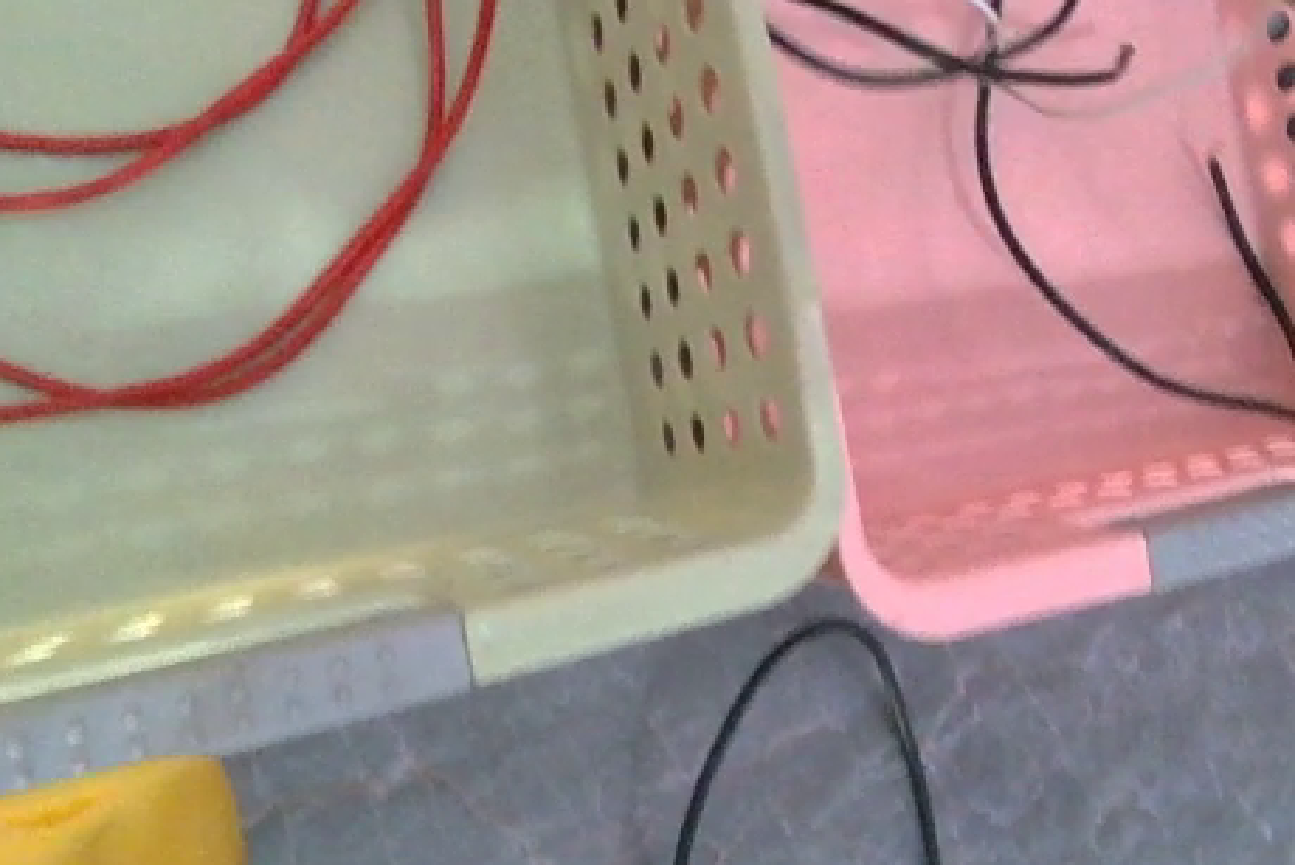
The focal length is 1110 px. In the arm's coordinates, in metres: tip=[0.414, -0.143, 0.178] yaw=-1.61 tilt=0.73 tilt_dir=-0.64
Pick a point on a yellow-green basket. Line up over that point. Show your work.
Yellow-green basket: pixel (688, 198)
Spot straight below the gripper: (445, 652)
Offset right in the image ≈ 0.036 m
Offset up in the image ≈ 0.088 m
Image right, in the arm's axes = (cos(yaw), sin(yaw)) = (cos(-1.61), sin(-1.61)) = (-0.039, -0.999)
Image up, in the arm's axes = (-sin(yaw), cos(yaw)) = (0.999, -0.039)
Move = offset right * image right + offset up * image up = 0.036 * (-0.039, -0.999) + 0.088 * (0.999, -0.039) = (0.087, -0.039) m
Target = tip + move = (0.414, -0.143) + (0.087, -0.039) = (0.501, -0.182) m
Length of the move = sqrt(0.087^2 + (-0.039)^2) = 0.095 m
Lined up already (within 0.02 m)? 0.095 >= 0.02, so no
